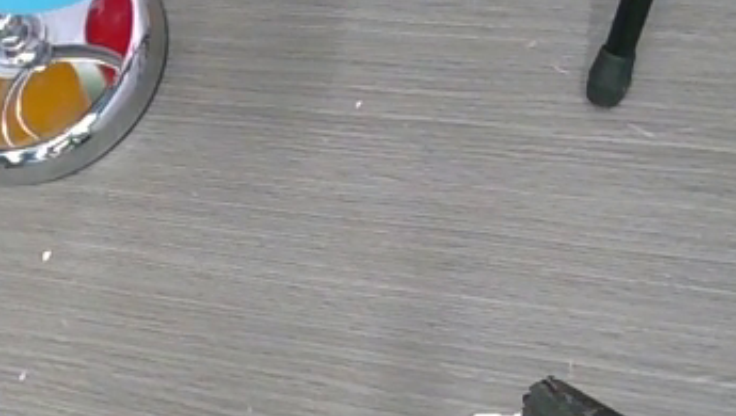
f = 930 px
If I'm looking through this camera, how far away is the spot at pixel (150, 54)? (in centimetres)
~47.6cm
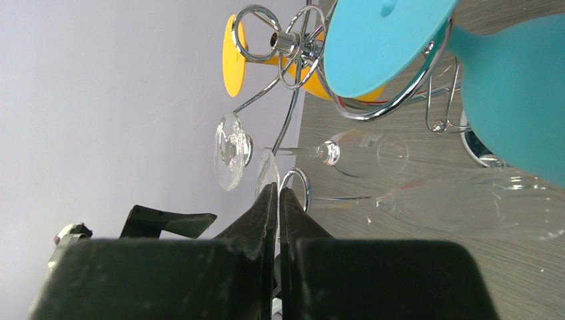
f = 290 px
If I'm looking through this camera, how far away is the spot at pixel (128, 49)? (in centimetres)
~68.2cm
